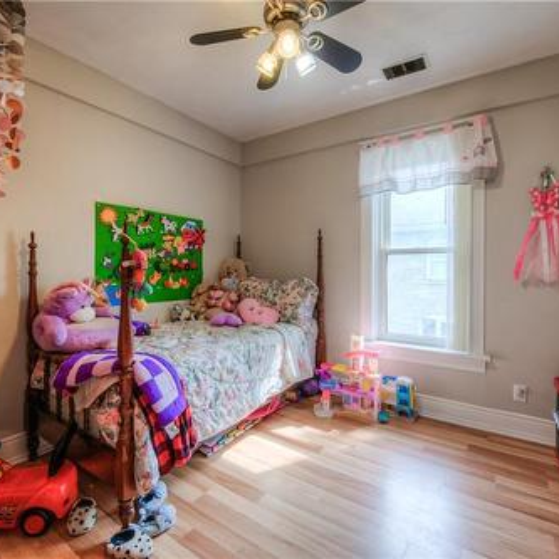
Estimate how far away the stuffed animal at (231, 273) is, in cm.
343.8
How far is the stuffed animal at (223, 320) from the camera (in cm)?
277.7
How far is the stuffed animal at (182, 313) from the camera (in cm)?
298.6
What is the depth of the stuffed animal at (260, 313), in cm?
290.0
